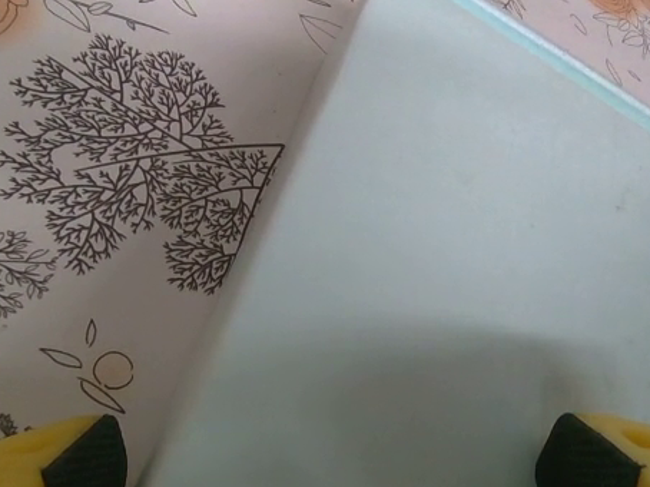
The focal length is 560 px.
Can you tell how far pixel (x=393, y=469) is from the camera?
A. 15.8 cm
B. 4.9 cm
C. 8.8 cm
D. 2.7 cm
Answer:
C
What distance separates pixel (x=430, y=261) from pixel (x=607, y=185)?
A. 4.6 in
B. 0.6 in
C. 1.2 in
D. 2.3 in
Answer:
D
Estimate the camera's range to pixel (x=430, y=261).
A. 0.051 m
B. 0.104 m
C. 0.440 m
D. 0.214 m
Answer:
B
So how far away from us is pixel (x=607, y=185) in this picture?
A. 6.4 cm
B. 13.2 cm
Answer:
B
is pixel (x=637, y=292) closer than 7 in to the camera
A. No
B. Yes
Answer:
B
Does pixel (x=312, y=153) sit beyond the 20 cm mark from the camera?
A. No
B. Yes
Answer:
A
